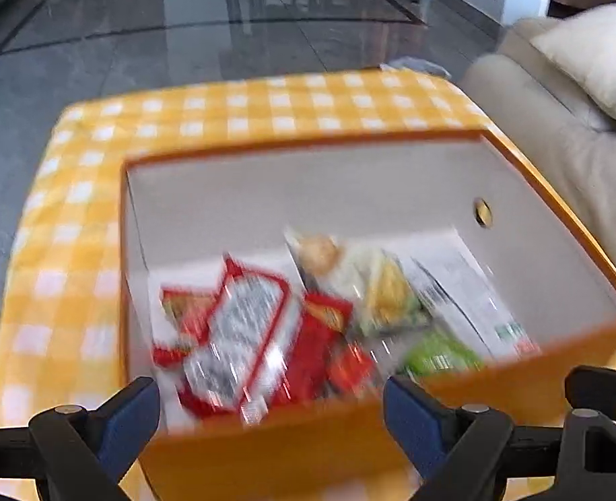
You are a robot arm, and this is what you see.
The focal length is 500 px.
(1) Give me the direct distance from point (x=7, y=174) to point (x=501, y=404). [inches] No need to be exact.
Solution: Close to 53 in.
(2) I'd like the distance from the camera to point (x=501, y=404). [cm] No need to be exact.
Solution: The depth is 25 cm.
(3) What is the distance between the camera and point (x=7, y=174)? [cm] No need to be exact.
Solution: About 119 cm from the camera.
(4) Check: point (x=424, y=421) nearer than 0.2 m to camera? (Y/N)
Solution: Y
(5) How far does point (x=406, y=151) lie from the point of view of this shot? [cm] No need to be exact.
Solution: I'd say 39 cm.
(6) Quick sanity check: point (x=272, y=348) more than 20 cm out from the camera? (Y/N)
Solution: Y
